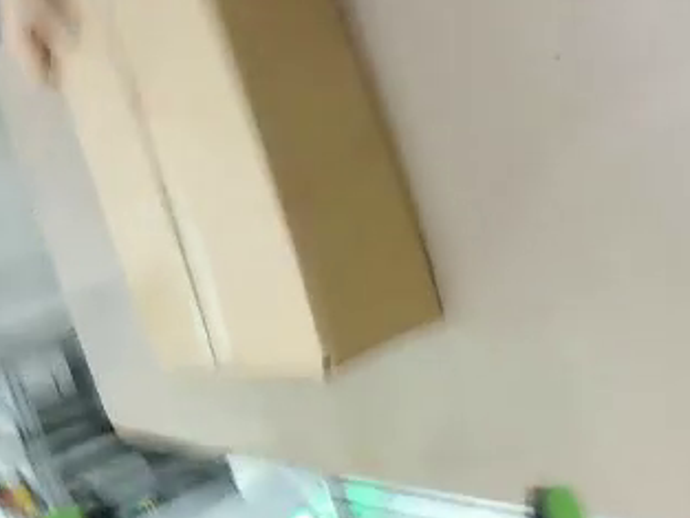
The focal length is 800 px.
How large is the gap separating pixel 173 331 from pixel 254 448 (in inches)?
9.00

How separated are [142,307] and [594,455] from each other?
0.366m

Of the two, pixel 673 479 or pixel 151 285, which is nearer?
pixel 673 479

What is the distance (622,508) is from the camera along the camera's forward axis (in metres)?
0.450

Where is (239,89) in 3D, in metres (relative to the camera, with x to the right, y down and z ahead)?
(-0.059, -0.096, 0.440)

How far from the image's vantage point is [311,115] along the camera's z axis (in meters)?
0.466

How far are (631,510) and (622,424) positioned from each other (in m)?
0.058

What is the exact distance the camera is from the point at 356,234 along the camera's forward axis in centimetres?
47.6

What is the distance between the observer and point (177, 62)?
0.474 meters

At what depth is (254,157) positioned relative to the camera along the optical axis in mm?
445

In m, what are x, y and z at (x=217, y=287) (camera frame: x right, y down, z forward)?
(-0.084, 0.019, 0.523)

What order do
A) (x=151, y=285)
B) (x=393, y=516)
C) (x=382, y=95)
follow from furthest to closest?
(x=393, y=516) > (x=151, y=285) > (x=382, y=95)

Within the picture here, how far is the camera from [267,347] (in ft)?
1.639

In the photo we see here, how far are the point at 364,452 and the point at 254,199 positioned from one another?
0.273 meters

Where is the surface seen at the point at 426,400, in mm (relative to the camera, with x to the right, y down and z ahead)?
(58, 99, 558)

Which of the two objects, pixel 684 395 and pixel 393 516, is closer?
pixel 684 395

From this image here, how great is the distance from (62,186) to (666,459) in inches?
31.01

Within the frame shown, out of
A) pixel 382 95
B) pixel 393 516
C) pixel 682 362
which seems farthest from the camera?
pixel 393 516

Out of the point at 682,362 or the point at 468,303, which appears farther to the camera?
the point at 468,303

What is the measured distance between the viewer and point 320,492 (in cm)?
95.0

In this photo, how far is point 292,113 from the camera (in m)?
0.458

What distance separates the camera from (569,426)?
46.5cm

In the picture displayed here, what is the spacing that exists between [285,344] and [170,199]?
0.135 metres
